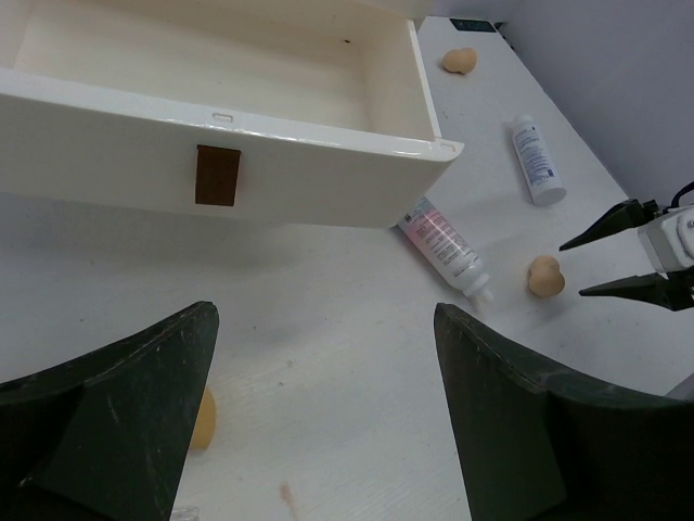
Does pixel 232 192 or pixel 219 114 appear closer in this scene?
pixel 219 114

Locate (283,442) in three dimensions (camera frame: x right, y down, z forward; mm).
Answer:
(-45, 145, 348)

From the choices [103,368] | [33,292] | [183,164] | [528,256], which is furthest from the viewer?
[528,256]

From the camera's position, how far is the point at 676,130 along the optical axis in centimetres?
67.9

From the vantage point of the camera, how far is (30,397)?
66 millimetres

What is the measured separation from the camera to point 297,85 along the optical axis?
31.3 cm

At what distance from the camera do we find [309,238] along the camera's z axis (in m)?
0.450

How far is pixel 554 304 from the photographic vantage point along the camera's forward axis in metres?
0.527

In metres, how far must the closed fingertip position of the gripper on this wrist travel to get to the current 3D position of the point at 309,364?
0.249

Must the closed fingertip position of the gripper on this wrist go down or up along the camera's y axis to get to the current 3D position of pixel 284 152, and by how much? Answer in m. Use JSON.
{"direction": "up", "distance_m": 0.072}

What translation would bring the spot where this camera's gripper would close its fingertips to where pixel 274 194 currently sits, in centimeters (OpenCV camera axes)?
(-3.1, -5.6, 9.2)

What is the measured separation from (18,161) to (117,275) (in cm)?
17.7

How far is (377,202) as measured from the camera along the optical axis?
26.4 cm

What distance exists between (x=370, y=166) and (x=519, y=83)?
67.1 centimetres

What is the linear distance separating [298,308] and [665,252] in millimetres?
313

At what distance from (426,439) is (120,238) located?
0.333m

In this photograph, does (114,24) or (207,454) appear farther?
(207,454)

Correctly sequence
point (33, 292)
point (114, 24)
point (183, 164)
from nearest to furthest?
point (183, 164)
point (114, 24)
point (33, 292)

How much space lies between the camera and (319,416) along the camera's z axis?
1.205 feet

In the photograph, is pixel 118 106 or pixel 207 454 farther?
pixel 207 454

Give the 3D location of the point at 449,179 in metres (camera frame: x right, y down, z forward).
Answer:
(0.148, -0.114, 0.570)

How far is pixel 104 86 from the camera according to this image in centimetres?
25.8

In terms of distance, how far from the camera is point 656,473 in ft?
0.163

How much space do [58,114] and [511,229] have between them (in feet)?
1.709

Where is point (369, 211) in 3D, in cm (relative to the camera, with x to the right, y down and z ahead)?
(1.9, -3.4, 27.2)

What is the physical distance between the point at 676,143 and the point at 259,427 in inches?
30.33

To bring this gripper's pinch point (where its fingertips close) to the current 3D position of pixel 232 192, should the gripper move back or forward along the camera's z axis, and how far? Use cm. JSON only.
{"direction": "forward", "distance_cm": 7.5}
